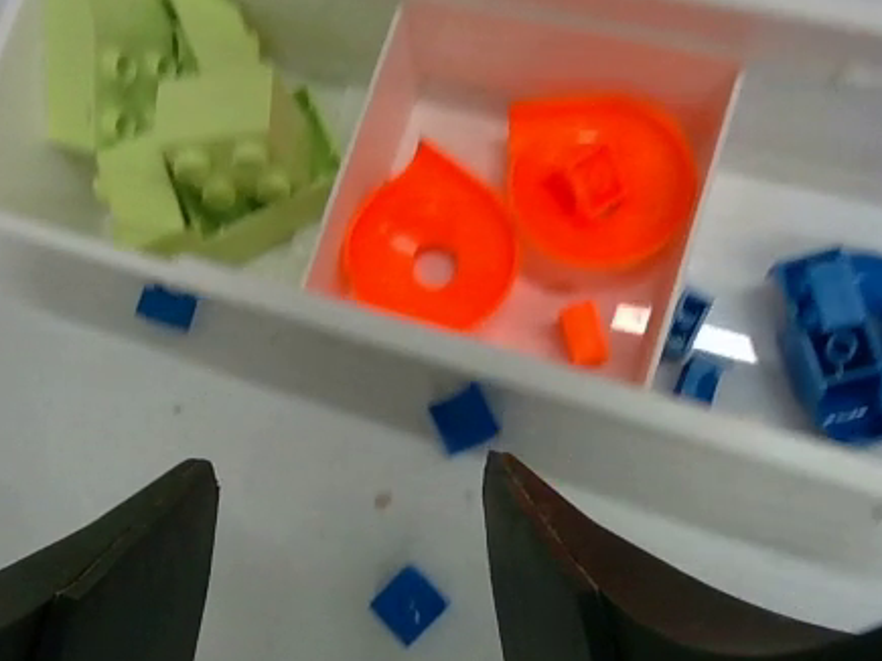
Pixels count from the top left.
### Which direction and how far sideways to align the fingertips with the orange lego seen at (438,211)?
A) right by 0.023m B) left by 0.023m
A

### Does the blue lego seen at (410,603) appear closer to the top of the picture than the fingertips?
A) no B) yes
A

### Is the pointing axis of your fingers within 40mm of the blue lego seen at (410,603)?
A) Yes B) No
B

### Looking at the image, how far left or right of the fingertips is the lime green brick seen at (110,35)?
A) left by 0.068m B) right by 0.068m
A

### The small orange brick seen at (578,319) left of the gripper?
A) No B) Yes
A

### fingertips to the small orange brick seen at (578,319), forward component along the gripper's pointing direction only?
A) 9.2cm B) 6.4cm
B

